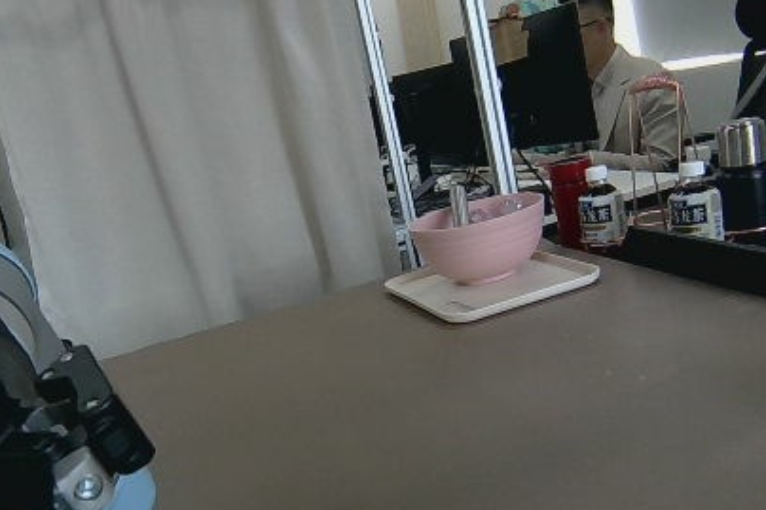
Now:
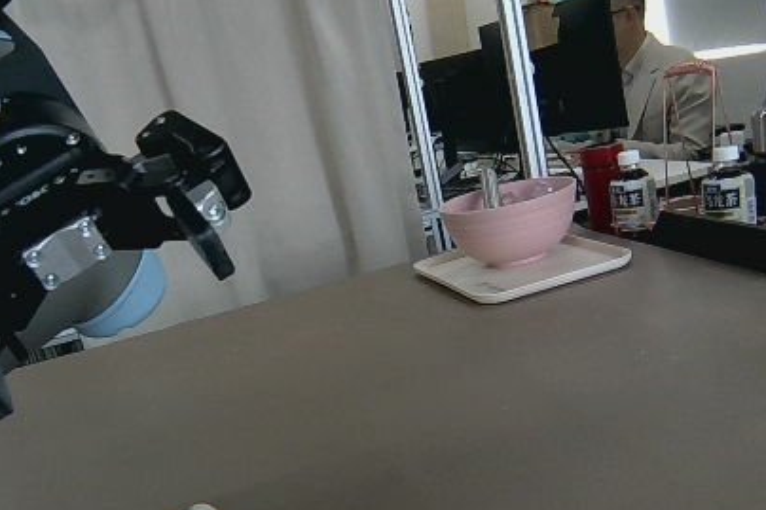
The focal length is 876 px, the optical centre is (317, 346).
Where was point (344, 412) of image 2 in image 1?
[311, 438]
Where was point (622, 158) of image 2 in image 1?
[591, 173]
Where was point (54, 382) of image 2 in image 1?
hidden
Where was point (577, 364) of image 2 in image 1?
[545, 386]
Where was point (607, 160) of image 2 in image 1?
[576, 175]
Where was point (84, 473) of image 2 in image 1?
hidden
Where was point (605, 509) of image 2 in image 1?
out of view
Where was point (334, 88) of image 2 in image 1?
[305, 104]
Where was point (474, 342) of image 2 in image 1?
[444, 363]
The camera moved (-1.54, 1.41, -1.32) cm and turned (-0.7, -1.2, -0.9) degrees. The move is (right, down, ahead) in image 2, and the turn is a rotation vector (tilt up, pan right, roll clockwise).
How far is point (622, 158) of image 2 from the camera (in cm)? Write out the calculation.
Same point in image 1: (591, 173)
Lens distortion: small
Without the rotation = (591, 173) rotated by (0.7, 1.2, 0.9) degrees = (615, 165)
Shift in x = 615 - 622 = -7 px, too small to triangulate
Depth ≈ 129.2 cm
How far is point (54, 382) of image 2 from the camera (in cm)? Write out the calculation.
Same point in image 1: hidden, so can't triangulate
Depth ≈ 125.9 cm
